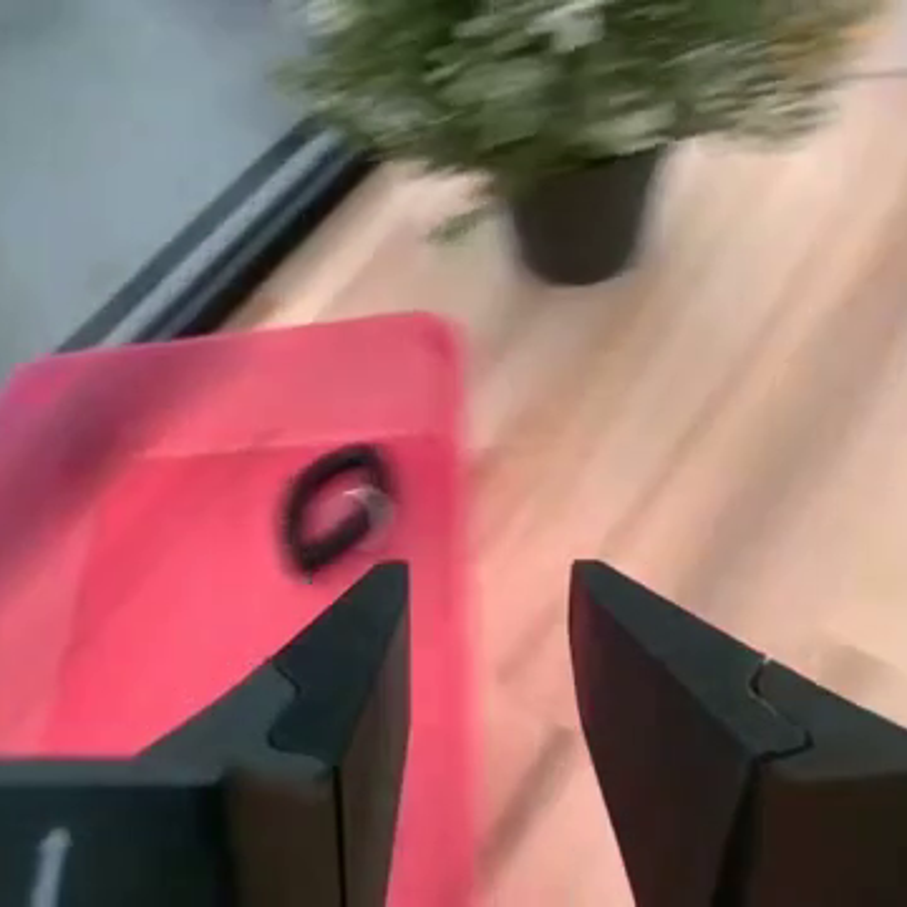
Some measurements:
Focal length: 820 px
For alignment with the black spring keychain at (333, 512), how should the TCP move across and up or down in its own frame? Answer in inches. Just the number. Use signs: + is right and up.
(-1.8, -3.2)
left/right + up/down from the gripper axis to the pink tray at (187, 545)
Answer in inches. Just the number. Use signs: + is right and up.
(-4.3, -3.8)
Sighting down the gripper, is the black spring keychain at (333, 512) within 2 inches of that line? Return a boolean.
False
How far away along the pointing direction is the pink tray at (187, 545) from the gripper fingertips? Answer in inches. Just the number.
8.5
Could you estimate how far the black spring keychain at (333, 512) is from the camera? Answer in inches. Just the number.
13.3
